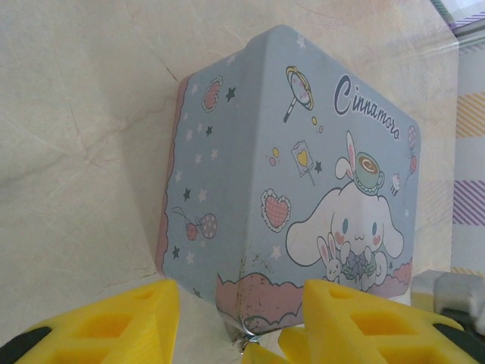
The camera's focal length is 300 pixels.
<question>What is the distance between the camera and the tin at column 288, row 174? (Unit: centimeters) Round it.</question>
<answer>13 cm</answer>
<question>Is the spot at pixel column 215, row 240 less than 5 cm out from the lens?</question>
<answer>no</answer>
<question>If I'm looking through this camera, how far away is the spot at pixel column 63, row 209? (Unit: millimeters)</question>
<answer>136 mm</answer>
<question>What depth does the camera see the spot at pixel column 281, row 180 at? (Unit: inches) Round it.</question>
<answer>5 in</answer>
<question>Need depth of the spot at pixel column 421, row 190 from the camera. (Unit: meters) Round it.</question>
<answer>0.44 m</answer>
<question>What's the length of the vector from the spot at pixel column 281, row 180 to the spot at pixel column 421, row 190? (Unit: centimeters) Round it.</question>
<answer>41 cm</answer>
